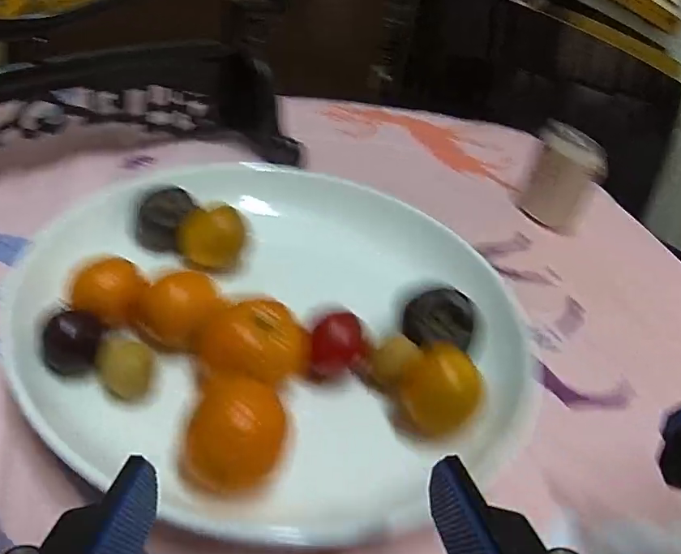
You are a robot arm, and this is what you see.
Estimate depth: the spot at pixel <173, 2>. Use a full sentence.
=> From where the picture was taken, the spot at pixel <173, 2> is about 0.900m away.
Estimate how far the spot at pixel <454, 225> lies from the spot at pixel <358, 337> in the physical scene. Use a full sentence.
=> The spot at pixel <358, 337> and the spot at pixel <454, 225> sit about 0.204m from each other.
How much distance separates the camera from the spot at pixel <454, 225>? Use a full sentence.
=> Along the camera's viewing axis, the spot at pixel <454, 225> is 0.391m out.
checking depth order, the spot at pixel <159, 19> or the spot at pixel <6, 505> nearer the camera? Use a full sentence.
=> Looking at the spot at pixel <159, 19> and the spot at pixel <6, 505>, what sits nearer the lens is the spot at pixel <6, 505>.
